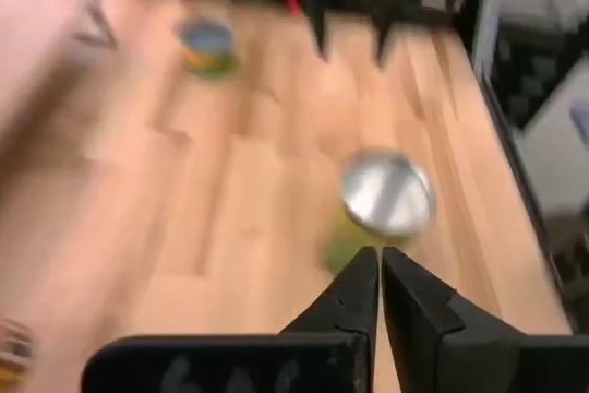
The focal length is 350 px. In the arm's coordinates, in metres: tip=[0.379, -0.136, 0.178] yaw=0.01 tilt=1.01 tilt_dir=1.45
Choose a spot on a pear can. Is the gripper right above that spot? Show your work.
Pear can: pixel (389, 197)
Where the gripper would land: (310, 379)
Offset right in the picture ≈ 0.036 m
Offset up in the picture ≈ 0.094 m
Picture right, in the arm's axes = (cos(yaw), sin(yaw)) = (cos(0.01), sin(0.01)) = (1.000, 0.010)
Picture up, in the arm's axes = (-sin(yaw), cos(yaw)) = (-0.010, 1.000)
Move = offset right × picture right + offset up × picture up = 0.036 × (1.000, 0.010) + 0.094 × (-0.010, 1.000) = (0.035, 0.094) m
Target = tip + move = (0.379, -0.136) + (0.035, 0.094) = (0.414, -0.042) m
Length of the move = √(0.035² + 0.094²) = 0.100 m
Lined up (within 0.02 m)? 0.100 ≥ 0.02, so no
